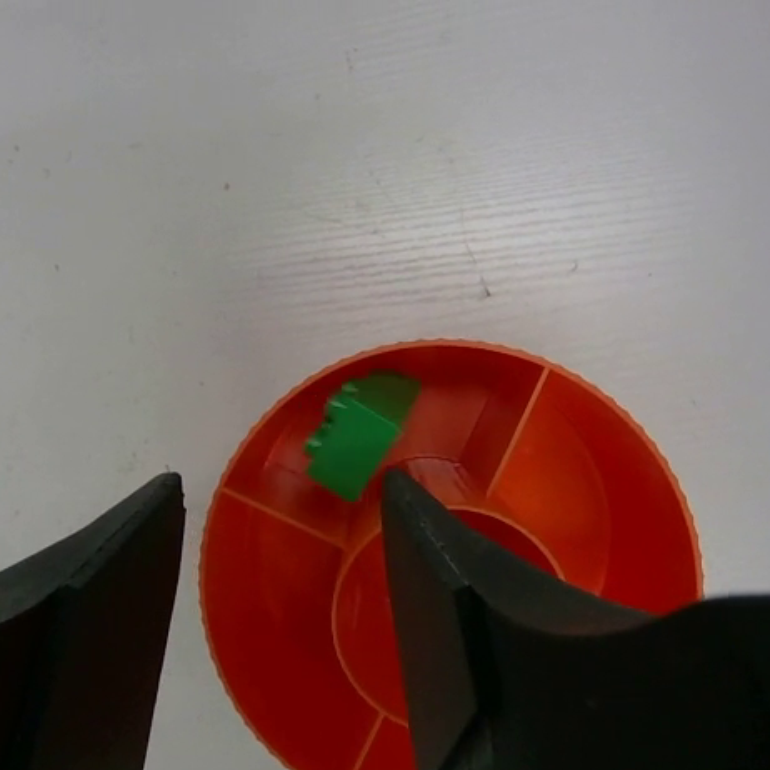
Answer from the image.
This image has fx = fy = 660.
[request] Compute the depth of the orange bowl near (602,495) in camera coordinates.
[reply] 24.5 cm, roughly.
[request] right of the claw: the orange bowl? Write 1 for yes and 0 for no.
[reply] 1
